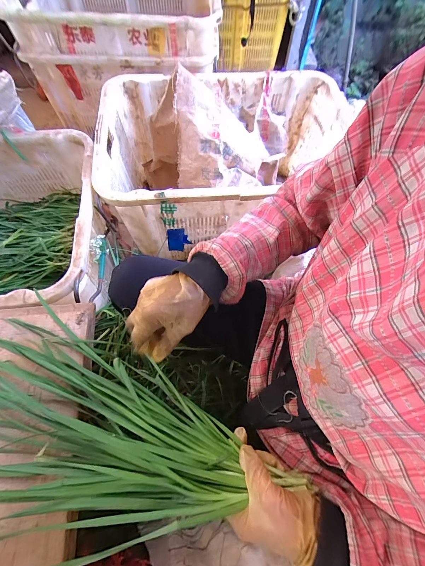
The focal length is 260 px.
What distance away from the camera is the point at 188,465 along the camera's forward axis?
295mm

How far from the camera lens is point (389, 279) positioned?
19.1 cm

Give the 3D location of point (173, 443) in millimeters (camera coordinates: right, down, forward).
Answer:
(-46, 190, 312)

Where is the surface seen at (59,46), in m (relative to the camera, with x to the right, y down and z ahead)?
(-0.469, -0.728, 0.808)

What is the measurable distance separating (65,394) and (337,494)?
35.0cm

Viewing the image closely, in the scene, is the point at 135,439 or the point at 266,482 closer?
the point at 266,482

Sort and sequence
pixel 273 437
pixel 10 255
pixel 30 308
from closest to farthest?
pixel 273 437 → pixel 30 308 → pixel 10 255

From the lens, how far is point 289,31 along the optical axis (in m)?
1.156

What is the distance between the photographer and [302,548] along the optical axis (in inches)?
9.46

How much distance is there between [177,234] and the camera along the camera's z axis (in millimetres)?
740

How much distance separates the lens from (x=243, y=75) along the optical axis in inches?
30.02

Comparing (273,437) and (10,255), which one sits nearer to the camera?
(273,437)

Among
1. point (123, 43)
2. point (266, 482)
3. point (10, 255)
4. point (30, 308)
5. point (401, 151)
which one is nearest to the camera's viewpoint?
point (401, 151)

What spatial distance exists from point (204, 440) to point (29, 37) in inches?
46.15

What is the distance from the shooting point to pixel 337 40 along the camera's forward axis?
157.1 cm

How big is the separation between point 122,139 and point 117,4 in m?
0.659

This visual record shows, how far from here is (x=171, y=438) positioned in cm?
31.6

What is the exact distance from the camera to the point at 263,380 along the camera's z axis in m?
0.398

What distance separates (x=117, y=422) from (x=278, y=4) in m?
1.539

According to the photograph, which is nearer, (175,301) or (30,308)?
(175,301)

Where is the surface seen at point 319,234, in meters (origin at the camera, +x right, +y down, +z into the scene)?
(0.143, -0.064, 0.351)

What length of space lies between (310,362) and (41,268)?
0.694 meters

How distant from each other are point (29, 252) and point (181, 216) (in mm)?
415
